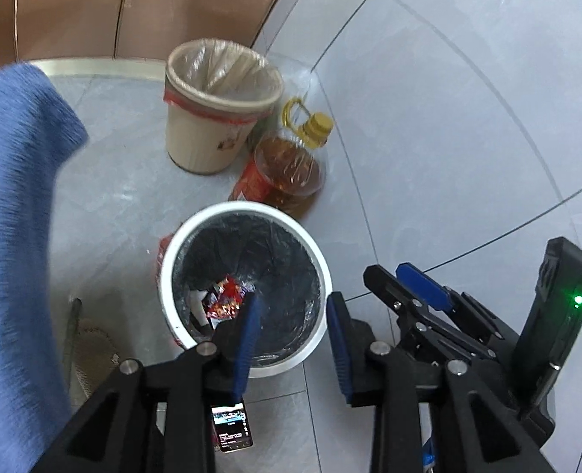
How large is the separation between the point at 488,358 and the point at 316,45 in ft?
2.339

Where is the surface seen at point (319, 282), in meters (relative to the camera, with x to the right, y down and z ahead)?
(0.043, 0.072, 0.401)

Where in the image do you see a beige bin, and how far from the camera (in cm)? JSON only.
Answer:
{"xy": [215, 113], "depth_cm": 45.1}

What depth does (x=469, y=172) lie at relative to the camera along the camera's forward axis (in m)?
0.270

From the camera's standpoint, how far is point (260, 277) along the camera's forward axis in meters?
0.506

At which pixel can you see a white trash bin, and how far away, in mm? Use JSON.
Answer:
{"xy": [322, 267], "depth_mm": 401}

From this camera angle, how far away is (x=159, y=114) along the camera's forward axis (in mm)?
671

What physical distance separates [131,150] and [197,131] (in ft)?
0.820

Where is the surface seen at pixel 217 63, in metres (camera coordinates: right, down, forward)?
(-0.186, -0.434, 0.537)

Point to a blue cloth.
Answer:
(1, 220)

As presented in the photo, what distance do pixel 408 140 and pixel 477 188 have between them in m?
0.141

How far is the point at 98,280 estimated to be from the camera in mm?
450

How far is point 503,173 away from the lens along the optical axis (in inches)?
8.90

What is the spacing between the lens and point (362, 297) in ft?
1.438

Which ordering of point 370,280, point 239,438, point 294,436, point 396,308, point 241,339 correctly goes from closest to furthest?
point 241,339
point 396,308
point 370,280
point 239,438
point 294,436

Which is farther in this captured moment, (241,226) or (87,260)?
(87,260)

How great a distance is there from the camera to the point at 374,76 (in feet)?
1.366

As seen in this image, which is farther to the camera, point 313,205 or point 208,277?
point 313,205

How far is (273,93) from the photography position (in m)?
0.509

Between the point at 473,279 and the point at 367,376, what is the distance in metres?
0.276
